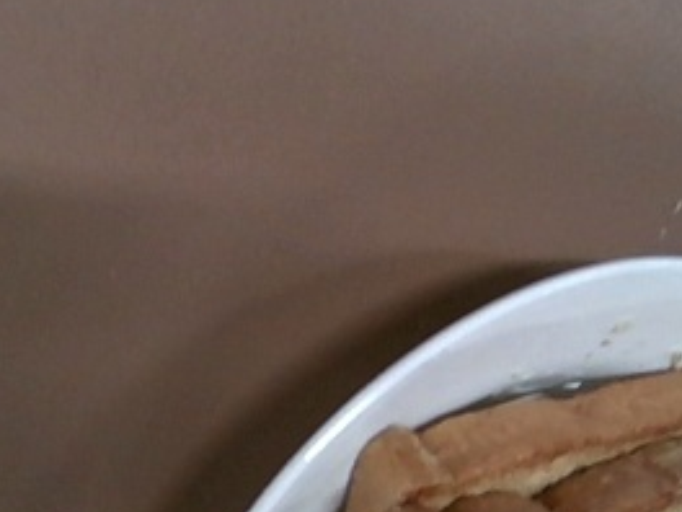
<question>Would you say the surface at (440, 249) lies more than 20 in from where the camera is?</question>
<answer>No.</answer>
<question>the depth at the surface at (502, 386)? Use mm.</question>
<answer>217 mm.</answer>
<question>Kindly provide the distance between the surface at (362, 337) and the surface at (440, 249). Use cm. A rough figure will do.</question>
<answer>3 cm.</answer>
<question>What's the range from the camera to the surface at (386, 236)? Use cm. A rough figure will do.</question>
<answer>22 cm.</answer>
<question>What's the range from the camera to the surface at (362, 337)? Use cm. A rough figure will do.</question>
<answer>22 cm.</answer>
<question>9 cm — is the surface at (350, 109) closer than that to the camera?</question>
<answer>No.</answer>
